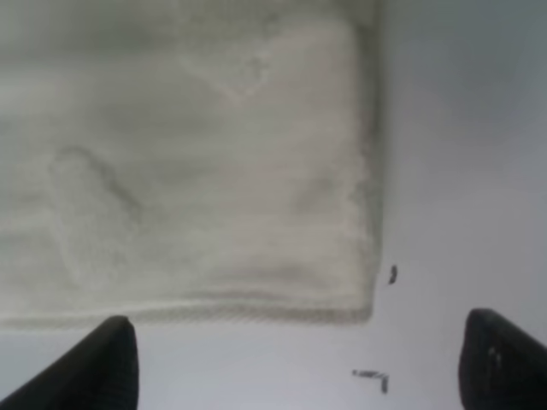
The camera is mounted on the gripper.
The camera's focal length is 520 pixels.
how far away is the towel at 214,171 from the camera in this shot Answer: 150 mm
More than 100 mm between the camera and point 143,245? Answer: yes
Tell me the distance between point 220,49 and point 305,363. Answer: 101 mm
